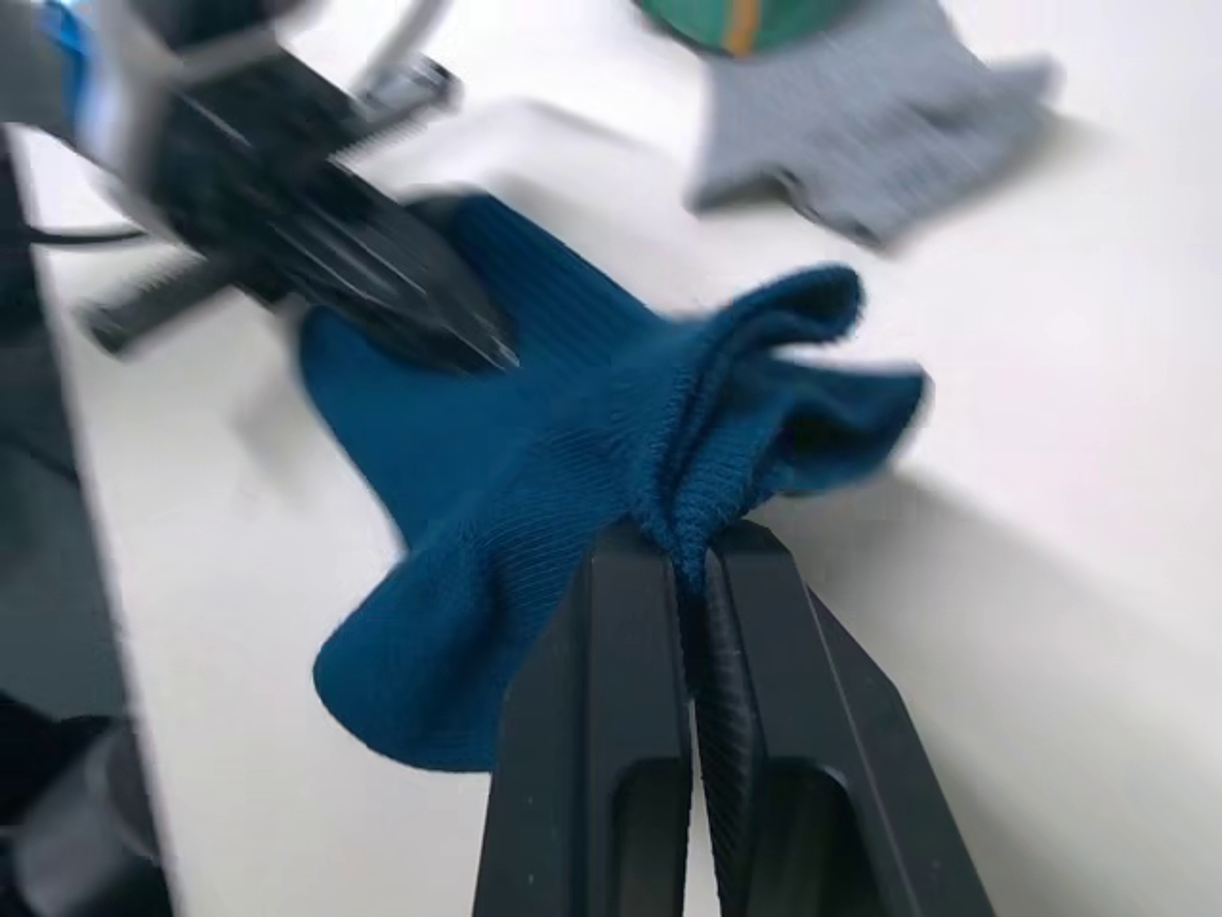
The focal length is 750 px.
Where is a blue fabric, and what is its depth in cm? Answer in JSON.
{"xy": [669, 425], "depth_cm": 9.4}
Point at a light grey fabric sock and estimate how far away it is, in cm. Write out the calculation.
Location: (875, 119)
Edge pixels: (713, 95), (1035, 141)
Apparent size = √((1035 − 713)² + (141 − 95)²) = 325 px
Actual size ≈ 10.2 cm
Distance = focal length × actual size / apparent size = 750 × 10.2 / 325 = 23.5 cm
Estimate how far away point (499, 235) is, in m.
0.213
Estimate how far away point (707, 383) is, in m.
0.098
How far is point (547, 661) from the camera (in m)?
0.069
